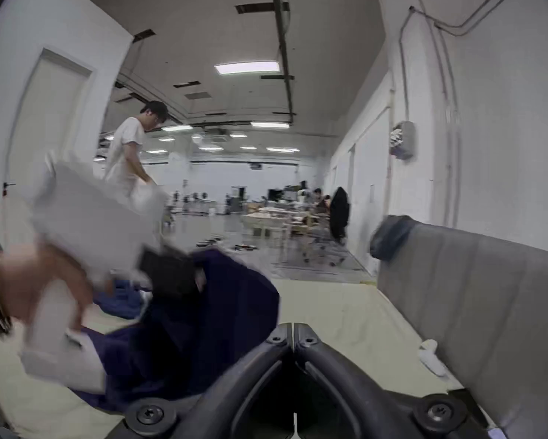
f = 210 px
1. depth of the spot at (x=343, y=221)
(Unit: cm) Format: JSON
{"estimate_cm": 297.5}
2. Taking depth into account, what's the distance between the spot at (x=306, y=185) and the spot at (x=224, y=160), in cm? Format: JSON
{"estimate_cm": 270.0}
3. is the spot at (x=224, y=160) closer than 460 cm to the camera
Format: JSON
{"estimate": false}
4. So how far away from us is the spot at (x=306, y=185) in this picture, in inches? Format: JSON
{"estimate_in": 243.5}
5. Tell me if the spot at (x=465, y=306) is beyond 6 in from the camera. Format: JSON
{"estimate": true}
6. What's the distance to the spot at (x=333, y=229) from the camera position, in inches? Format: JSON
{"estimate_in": 117.6}
